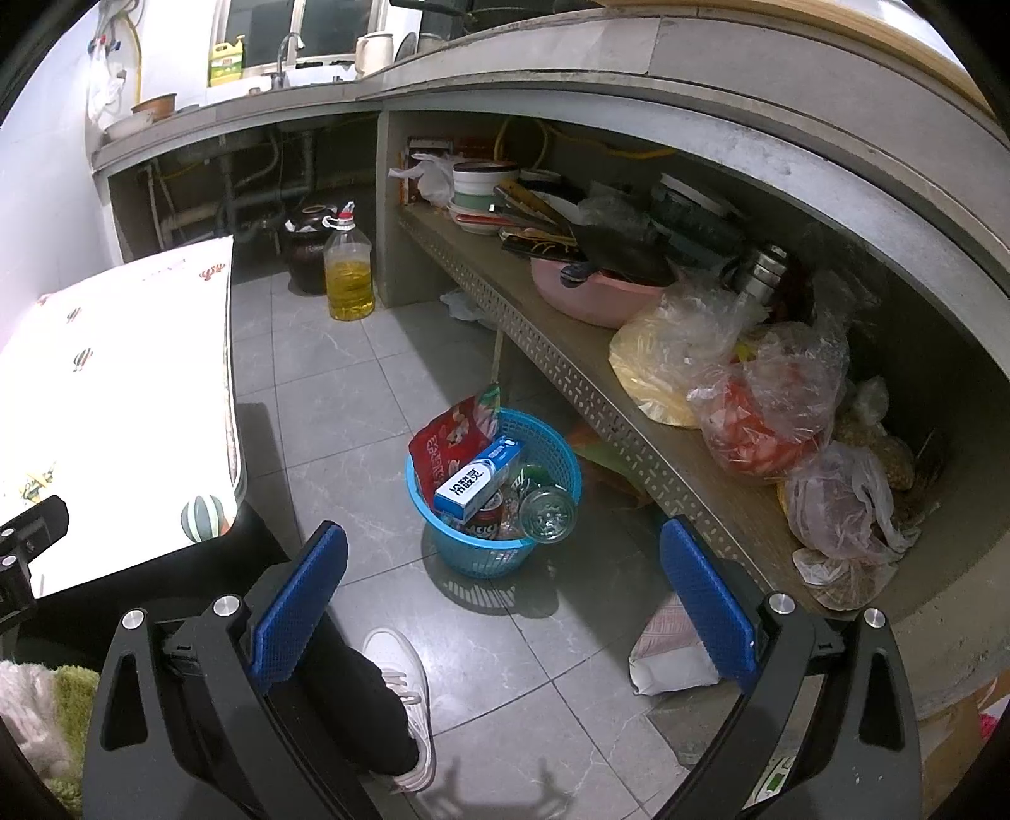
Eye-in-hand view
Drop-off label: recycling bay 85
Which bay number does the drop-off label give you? The label gives bay 85.
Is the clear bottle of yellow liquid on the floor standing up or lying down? It is standing upright.
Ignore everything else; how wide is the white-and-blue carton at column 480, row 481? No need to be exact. 6 cm
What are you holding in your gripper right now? I'm not holding anything.
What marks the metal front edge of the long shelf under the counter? Rows of punched holes
